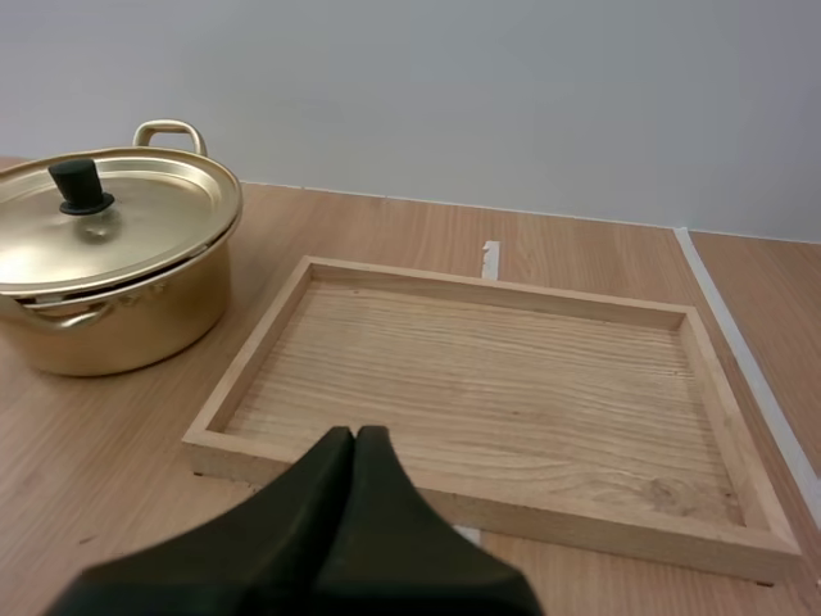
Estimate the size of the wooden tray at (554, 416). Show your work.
Real size ~ 26.1 cm
Opposite edges: (238, 354), (754, 449)
Apparent size = sqrt((754 - 238)**2 + (449 - 354)**2) = 525 px
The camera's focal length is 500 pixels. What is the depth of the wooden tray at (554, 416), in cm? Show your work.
Depth = focal length * real size / apparent size = 500 * 26.1 / 525 = 24.9 cm
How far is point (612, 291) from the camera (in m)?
0.365
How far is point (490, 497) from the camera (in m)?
0.210
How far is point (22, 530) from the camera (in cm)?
21.3
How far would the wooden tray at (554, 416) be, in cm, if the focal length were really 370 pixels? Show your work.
Depth = focal length * real size / apparent size = 370 * 26.1 / 525 = 18.4 cm
